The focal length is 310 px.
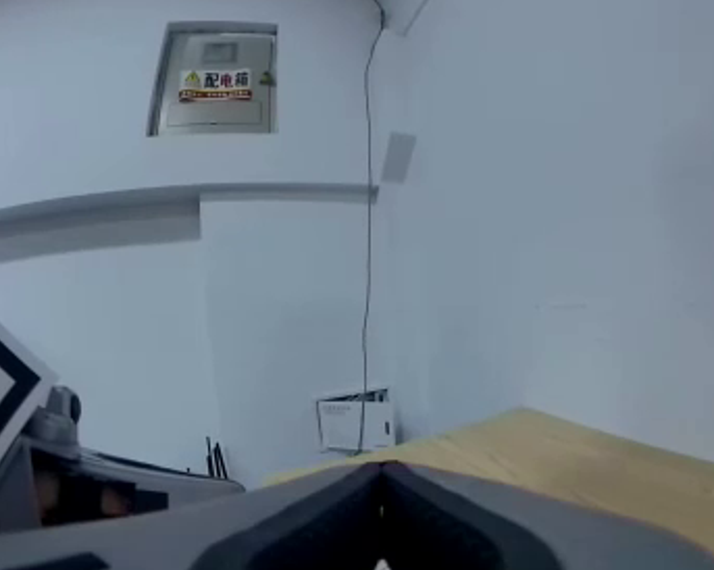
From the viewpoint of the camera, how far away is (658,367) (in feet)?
1.23

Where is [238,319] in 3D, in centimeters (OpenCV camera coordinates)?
(-41.1, 11.4, 105.2)

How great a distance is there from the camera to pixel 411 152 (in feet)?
3.72

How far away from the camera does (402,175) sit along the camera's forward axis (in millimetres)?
1201

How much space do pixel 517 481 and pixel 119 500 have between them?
0.48m

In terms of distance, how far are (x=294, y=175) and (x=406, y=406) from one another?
95.7cm

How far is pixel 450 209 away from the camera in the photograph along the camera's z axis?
0.93 m

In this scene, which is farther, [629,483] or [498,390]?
[498,390]

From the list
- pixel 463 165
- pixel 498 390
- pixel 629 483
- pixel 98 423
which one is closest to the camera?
pixel 629 483

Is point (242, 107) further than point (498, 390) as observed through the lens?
Yes

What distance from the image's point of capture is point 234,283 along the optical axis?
1.06 meters

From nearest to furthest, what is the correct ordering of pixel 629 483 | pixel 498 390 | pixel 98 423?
pixel 629 483 < pixel 498 390 < pixel 98 423

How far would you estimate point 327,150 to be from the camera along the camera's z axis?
3.724 feet

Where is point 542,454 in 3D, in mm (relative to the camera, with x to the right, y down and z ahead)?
(313, 287, 436)

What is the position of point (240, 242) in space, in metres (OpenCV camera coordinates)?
(-0.408, -0.152, 1.076)

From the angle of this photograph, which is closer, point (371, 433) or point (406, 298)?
point (371, 433)

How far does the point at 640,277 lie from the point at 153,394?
143.6 cm

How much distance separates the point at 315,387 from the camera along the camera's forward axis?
43.52 inches

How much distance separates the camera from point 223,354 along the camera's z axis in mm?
1028

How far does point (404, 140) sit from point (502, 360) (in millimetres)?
842

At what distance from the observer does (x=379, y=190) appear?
1.23 metres

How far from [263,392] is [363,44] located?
148.9 centimetres

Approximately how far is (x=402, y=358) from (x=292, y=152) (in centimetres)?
87.4
